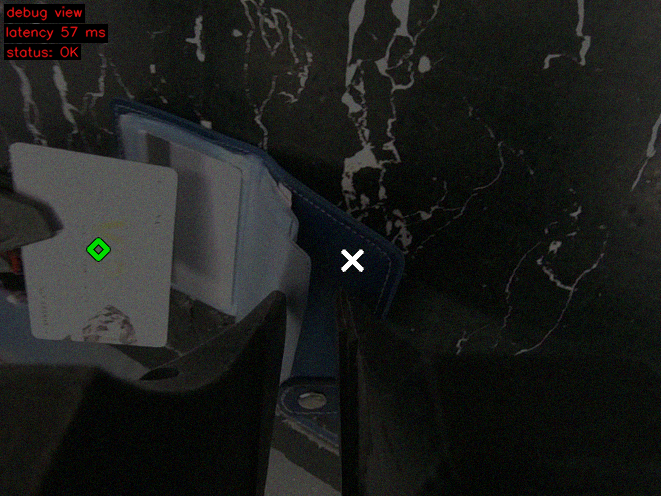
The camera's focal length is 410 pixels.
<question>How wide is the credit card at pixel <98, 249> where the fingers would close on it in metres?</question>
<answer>0.048m</answer>
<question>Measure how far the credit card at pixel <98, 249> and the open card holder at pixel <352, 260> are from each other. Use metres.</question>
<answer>0.099m</answer>
